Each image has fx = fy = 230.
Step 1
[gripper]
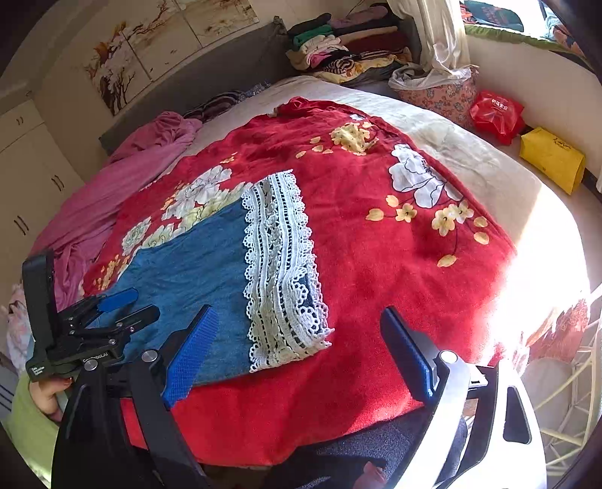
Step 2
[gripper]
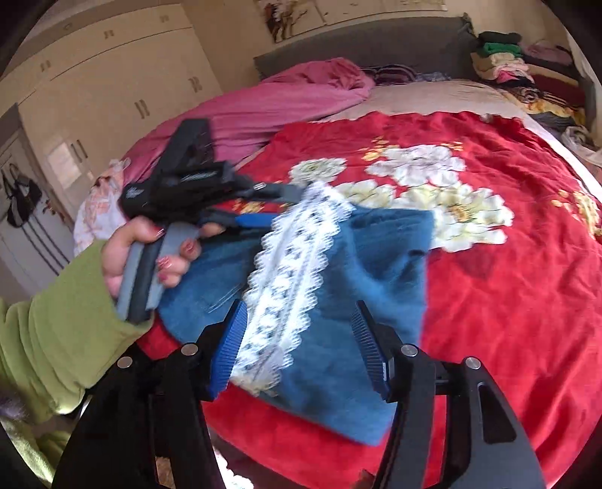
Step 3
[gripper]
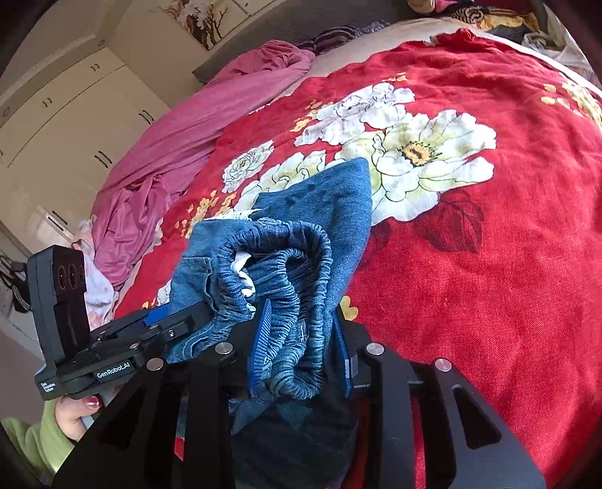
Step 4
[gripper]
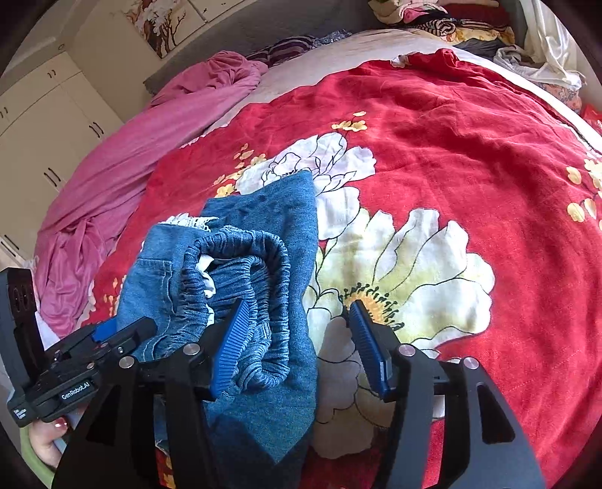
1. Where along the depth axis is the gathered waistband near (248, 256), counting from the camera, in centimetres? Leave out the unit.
13.1
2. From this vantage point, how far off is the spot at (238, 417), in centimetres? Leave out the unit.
9.6
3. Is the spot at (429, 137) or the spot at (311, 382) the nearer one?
spot at (311, 382)
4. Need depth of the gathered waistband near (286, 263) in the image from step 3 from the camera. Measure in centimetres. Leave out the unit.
12.5
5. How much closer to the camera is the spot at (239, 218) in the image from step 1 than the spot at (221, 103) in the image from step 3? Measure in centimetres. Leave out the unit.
40.3
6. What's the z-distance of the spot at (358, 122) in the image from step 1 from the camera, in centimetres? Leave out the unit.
33.7
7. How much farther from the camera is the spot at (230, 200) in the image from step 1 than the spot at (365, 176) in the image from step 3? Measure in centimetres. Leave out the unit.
21.1
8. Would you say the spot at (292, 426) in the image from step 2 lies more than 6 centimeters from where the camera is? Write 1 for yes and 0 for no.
1
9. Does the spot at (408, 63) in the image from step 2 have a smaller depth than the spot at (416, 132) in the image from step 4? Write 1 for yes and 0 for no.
0
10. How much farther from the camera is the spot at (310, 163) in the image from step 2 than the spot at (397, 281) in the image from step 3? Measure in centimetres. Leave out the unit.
32.3
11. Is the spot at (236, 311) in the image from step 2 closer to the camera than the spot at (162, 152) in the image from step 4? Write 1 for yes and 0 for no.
1
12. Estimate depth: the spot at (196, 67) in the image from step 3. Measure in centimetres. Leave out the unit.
176.7
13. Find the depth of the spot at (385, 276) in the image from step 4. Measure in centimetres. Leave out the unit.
13.0
